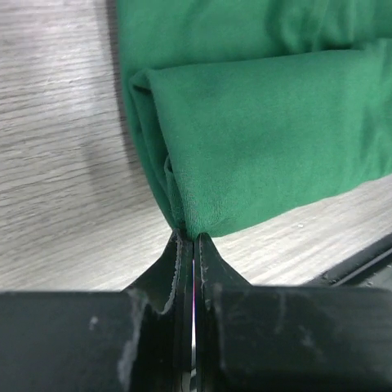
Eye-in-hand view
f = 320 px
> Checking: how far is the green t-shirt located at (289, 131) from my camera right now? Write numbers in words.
fifteen centimetres
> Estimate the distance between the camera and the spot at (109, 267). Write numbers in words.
eighteen centimetres
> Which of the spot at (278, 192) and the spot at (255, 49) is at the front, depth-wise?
the spot at (278, 192)
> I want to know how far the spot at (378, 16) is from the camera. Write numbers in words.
twenty-one centimetres
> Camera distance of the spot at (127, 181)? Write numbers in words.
seventeen centimetres
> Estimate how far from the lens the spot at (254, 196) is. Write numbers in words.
fourteen centimetres
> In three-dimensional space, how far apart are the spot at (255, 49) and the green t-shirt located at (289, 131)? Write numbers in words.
six centimetres
